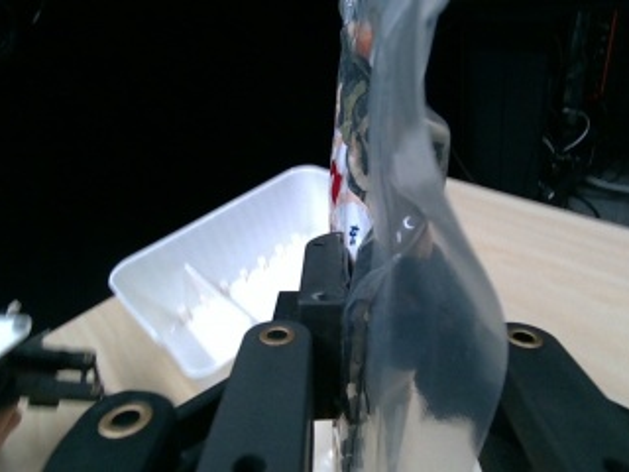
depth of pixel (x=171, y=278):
17.3 in
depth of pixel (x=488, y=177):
56.2 in
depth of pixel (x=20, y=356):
10.8 in
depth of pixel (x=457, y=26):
48.9 in
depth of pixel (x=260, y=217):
19.0 in
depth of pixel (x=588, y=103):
58.5 in
